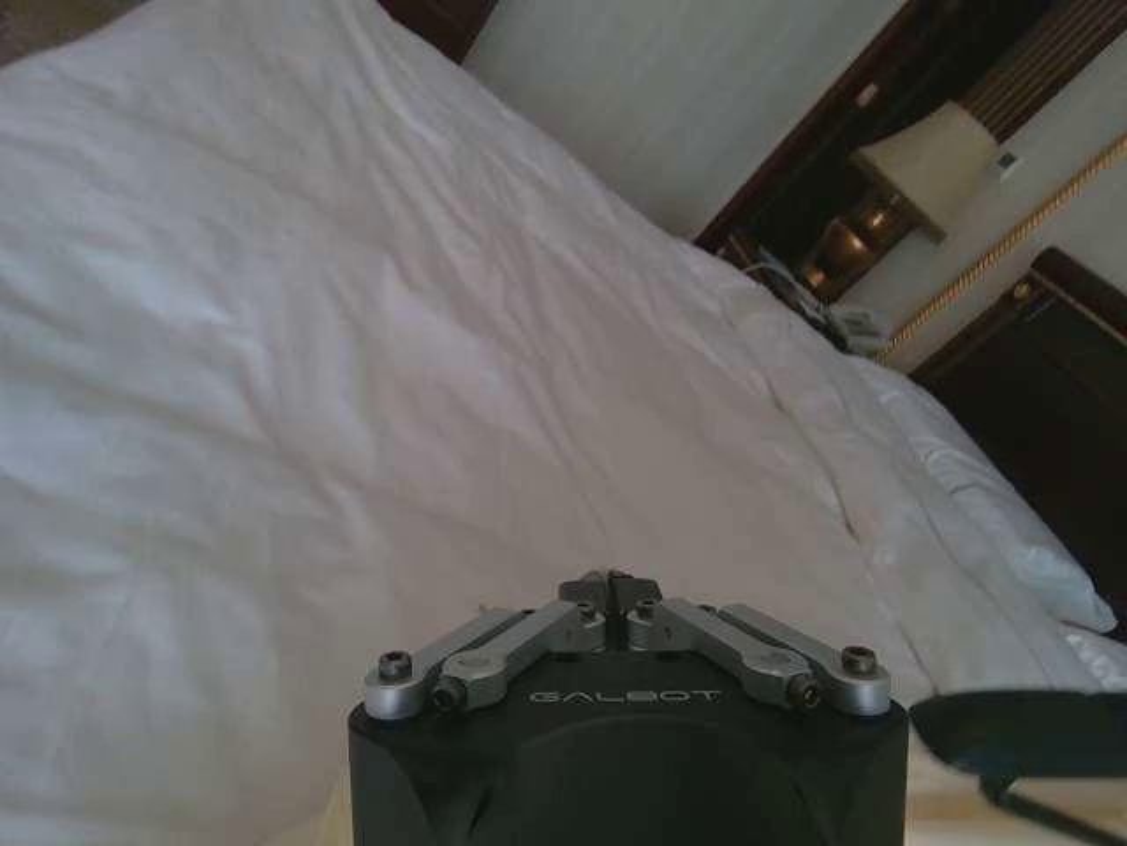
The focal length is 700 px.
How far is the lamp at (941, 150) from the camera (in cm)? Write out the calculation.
Actual span ~ 31.7 cm
Edges: (899, 194), (972, 118)
Span in pixels = sqrt((972 - 899)**2 + (194 - 118)**2) = 105 px
Depth = focal length * actual span / span in pixels = 700 * 31.7 / 105 = 211.3 cm
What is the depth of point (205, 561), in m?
0.34
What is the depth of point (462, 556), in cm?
46.7
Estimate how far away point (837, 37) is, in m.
3.26
